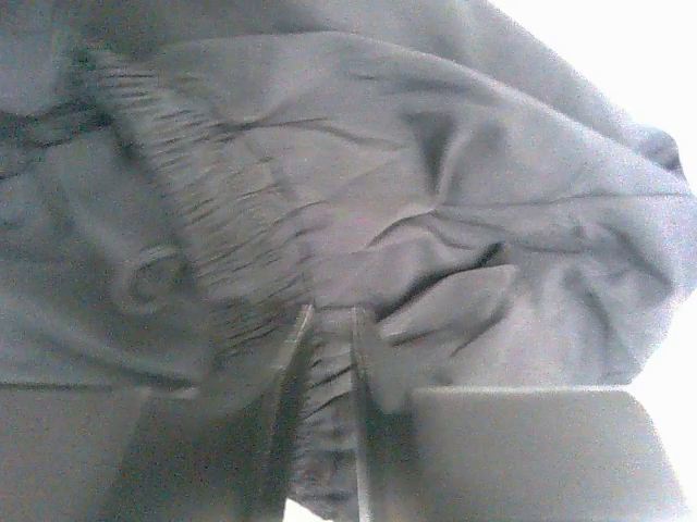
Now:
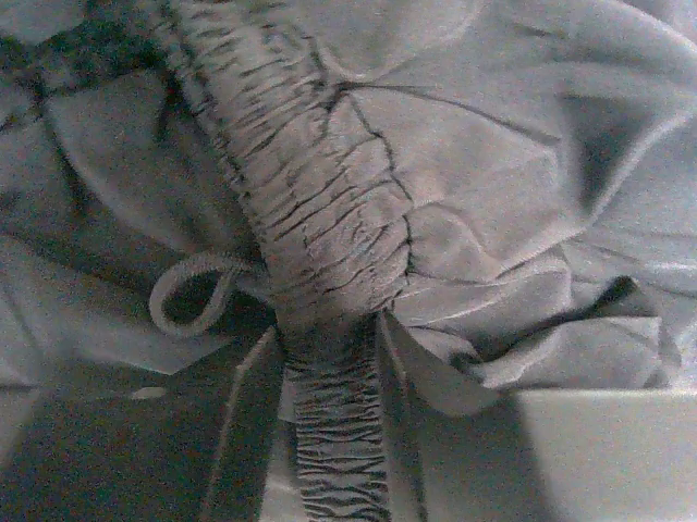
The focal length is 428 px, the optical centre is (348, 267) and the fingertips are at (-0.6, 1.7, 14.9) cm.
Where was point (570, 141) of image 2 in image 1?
[411, 146]
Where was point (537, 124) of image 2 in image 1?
[385, 137]
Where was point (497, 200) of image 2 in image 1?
[365, 193]
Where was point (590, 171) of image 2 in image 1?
[431, 164]
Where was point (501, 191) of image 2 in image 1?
[367, 187]
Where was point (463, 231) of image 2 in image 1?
[341, 219]
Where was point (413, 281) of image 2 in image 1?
[310, 261]
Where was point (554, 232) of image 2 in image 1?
[412, 210]
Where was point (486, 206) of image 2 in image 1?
[357, 198]
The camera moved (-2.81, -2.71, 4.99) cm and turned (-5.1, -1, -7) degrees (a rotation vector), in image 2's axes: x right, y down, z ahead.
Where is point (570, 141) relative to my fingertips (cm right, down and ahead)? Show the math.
Match in image 1: (411, 146)
Lens distortion: small
Without the rotation = (411, 146) rotated by (5.1, 1, 7) degrees = (438, 113)
Parallax in x = 438 - 570 = -132 px
Pixels from centre = 438 - 348 = 90 px
Depth = (focal length · move right - pixels from centre · move ahead) / parallax = (428 · (-2.81) - 90 · 4.99) / (-132) = (-1202.68 - 449.1) / (-132) = -1651.78 / (-132) = 12.5 cm
Right of the camera = (x - centre x) · depth / focal length = (570 - 348) · 12.5 / 428 = 6.5 cm
Down from the camera = (y - centre y) · depth / focal length = (141 - 267) · 12.5 / 428 = -3.7 cm
Offset = (right, down, depth) - fingertips = (6.5, -3.7, 12.5) - (-0.6, 1.7, 14.9) = (7.1, -5.4, -2.4) cm
Is that point where the fingertips would close? no
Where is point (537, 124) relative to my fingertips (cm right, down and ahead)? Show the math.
Match in image 1: (385, 137)
Lens distortion: small
Without the rotation = (385, 137) rotated by (5.1, 1, 7) degrees = (412, 100)
Parallax in x = 412 - 537 = -125 px
Pixels from centre = 412 - 348 = 64 px
Depth = (focal length · move right - pixels from centre · move ahead) / parallax = (428 · (-2.81) - 64 · 4.99) / (-125) = (-1202.68 - 319.36) / (-125) = -1522.04 / (-125) = 12.2 cm
Right of the camera = (x - centre x) · depth / focal length = (537 - 348) · 12.2 / 428 = 5.4 cm
Down from the camera = (y - centre y) · depth / focal length = (124 - 267) · 12.2 / 428 = -4.1 cm
Offset = (right, down, depth) - fingertips = (5.4, -4.1, 12.2) - (-0.6, 1.7, 14.9) = (6.0, -5.8, -2.7) cm
Is that point where the fingertips would close? no
